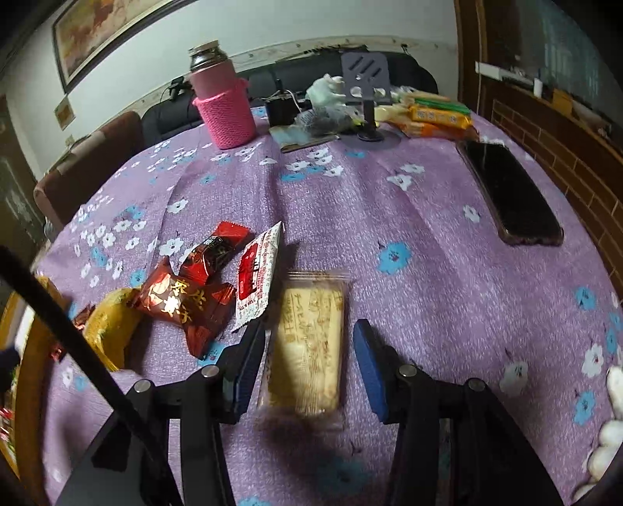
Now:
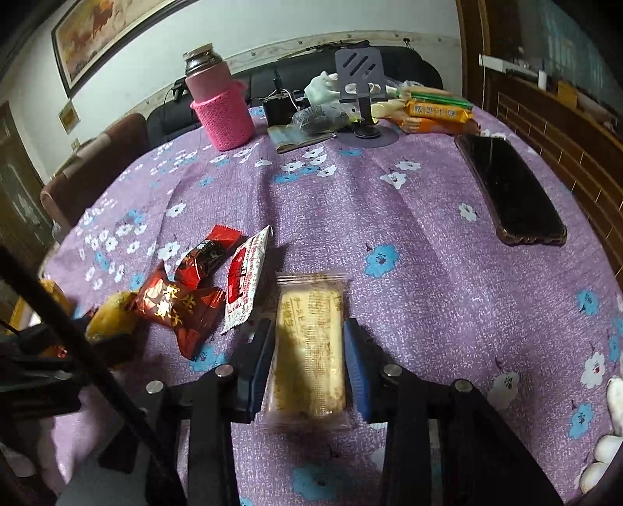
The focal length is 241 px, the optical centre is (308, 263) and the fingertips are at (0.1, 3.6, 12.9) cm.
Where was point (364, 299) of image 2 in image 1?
[379, 295]
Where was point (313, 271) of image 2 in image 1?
[325, 267]
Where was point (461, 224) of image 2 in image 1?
[466, 224]
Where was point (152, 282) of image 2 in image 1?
[159, 277]
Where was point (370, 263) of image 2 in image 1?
[383, 260]
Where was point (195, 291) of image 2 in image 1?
[204, 287]
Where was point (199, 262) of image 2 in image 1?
[207, 257]
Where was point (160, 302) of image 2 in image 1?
[167, 297]
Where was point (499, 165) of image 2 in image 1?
[497, 169]
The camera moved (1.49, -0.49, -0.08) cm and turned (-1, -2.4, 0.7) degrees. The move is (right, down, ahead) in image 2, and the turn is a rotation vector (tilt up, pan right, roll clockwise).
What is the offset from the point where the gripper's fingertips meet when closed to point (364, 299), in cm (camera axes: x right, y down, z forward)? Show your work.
Match in image 1: (379, 295)
Lens distortion: small
Corrected for the turn = (379, 295) rotated by (1, 2.4, -0.7) degrees = (390, 290)
Parallax in x = 390 - 364 = 26 px
Pixels from centre = 390 - 308 = 82 px
Depth = (focal length × move right - pixels from centre × move ahead) / parallax = (241 × 1.49 - 82 × (-0.08)) / 26 = (359.09 - (-6.56)) / 26 = 365.65 / 26 = 14.1 cm
Right of the camera = (x - centre x) × depth / focal length = (364 - 308) × 14.1 / 241 = 3.3 cm
Down from the camera = (y - centre y) × depth / focal length = (299 - 263) × 14.1 / 241 = 2.1 cm
Offset = (right, down, depth) - fingertips = (3.3, 2.1, 14.1) - (0.1, 3.6, 12.9) = (3.2, -1.5, 1.2) cm
Between the fingers? no
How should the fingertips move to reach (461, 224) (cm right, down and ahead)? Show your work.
Match in image 1: (466, 224)
Lens distortion: too large to triangulate
Depth by eye ≈ 15.0 cm
Right of the camera ≈ 11.2 cm
Down from the camera ≈ -2.9 cm
Offset = (right, down, depth) - fingertips = (11.2, -2.9, 15.0) - (0.1, 3.6, 12.9) = (11.1, -6.5, 2.1) cm
Between the fingers? no
